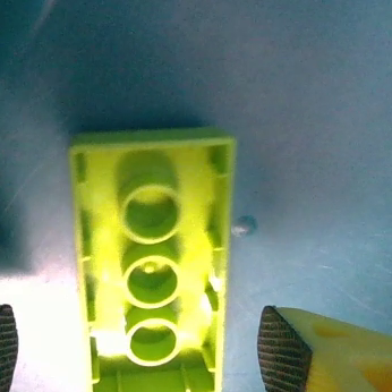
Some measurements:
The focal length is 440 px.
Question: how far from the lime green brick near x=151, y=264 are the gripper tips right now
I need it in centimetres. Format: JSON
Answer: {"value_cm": 1.4}

